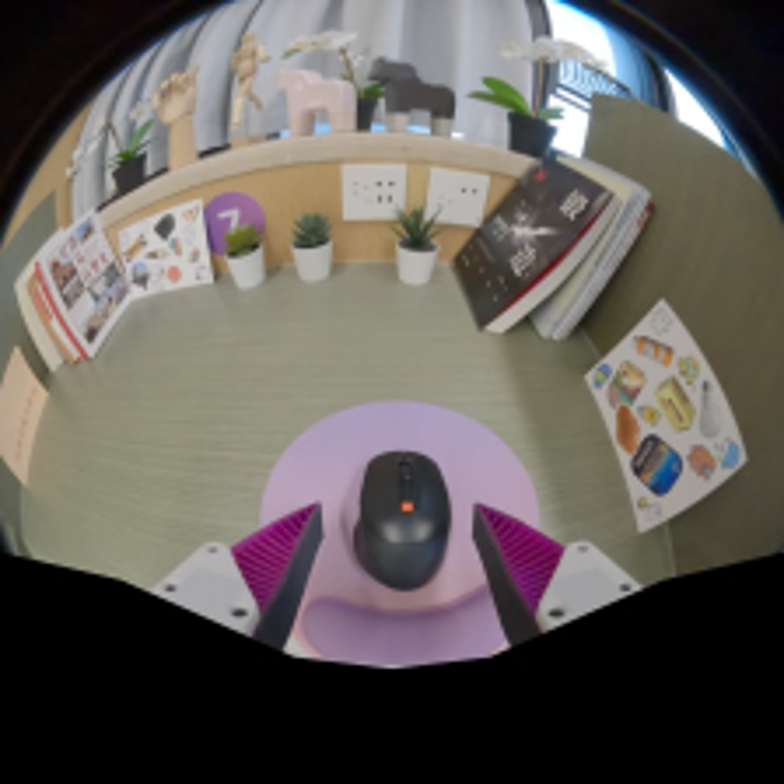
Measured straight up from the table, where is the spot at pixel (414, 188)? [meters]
0.131 meters.

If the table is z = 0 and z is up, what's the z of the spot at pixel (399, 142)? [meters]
0.202 meters.

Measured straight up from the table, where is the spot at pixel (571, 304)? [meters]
0.061 meters.

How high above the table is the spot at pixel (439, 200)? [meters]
0.114 meters.

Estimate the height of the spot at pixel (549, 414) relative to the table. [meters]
0.000 meters.

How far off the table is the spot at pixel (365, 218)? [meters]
0.079 meters.

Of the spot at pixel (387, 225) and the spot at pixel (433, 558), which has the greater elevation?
The spot at pixel (387, 225).

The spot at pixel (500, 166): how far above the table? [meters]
0.185 meters.

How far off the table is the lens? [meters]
0.244 meters.

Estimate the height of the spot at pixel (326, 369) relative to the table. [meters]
0.000 meters.

